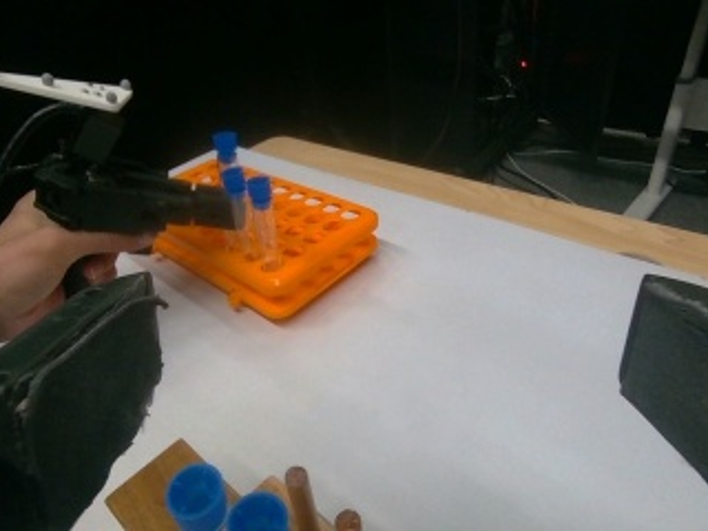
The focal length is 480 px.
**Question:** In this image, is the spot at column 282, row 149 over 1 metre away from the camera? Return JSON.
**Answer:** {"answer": false}

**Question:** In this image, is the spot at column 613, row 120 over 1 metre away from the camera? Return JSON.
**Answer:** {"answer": true}

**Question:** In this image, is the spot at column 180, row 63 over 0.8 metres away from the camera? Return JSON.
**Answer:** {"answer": true}

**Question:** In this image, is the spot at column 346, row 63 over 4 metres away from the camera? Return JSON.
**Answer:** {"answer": false}

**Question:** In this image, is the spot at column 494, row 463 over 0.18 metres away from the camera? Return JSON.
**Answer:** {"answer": true}

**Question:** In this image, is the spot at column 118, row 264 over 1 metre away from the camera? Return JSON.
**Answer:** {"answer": false}

